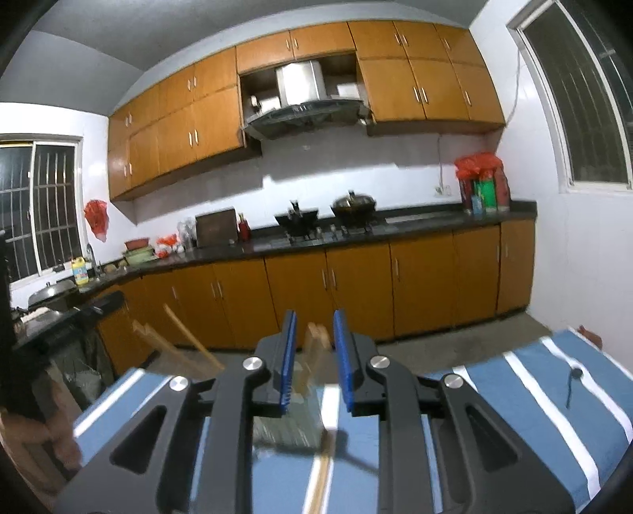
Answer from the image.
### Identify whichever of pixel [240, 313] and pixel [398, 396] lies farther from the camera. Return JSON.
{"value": "pixel [240, 313]"}

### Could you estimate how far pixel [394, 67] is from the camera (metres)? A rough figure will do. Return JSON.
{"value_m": 1.3}

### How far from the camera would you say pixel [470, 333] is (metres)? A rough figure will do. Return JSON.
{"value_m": 1.4}

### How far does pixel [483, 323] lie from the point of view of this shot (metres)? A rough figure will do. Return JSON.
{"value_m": 1.4}

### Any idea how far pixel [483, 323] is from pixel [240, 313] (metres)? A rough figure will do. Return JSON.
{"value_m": 1.8}

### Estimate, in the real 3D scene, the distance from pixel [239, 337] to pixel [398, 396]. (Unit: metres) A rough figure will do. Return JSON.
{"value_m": 1.8}

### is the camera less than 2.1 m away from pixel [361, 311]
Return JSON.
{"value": true}

